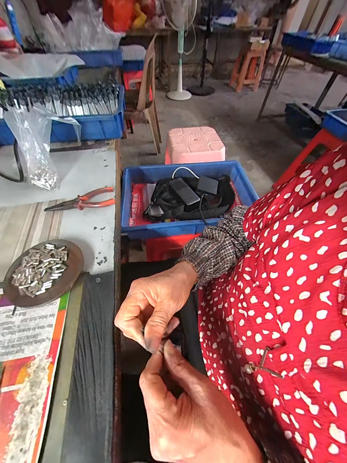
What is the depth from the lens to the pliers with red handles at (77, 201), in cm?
37.4
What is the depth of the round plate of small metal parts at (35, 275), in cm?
28.1
